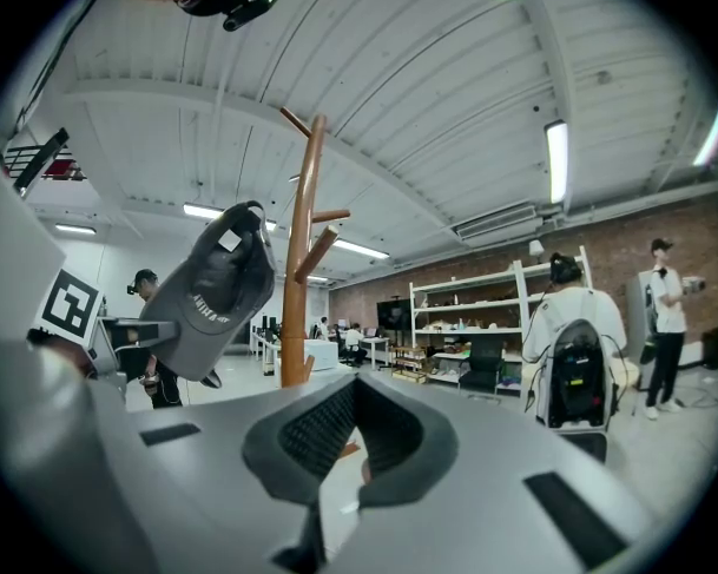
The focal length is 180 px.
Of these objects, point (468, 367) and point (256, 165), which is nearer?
point (256, 165)

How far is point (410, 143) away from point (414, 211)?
120.8 centimetres

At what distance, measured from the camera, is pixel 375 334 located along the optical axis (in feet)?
15.169

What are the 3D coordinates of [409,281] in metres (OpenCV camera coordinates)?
(1.248, -0.142, 4.286)

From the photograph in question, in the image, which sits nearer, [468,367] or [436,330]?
[468,367]

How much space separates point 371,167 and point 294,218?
5.793 ft

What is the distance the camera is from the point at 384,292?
4810 mm

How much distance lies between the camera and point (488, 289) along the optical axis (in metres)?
2.768

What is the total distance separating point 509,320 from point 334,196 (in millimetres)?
3292

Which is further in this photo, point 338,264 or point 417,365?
point 338,264

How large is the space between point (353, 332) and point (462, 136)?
4.338m

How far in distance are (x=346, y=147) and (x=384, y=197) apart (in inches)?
37.82

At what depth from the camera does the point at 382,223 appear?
2.924 meters

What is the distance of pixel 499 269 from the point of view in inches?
110.44

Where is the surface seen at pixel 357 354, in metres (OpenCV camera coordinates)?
(-0.029, 1.682, 4.298)

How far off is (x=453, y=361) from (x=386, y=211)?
2.752m

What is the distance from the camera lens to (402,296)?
4372 millimetres

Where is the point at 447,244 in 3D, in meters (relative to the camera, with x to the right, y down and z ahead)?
(1.926, -0.919, 3.587)

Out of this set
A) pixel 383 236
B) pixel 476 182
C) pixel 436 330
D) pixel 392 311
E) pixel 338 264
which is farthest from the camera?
pixel 338 264

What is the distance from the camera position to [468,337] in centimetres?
273.6

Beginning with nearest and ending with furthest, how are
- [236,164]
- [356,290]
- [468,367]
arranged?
[236,164], [468,367], [356,290]

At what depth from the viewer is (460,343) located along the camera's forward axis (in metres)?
2.769

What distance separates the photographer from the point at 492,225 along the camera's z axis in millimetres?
2390
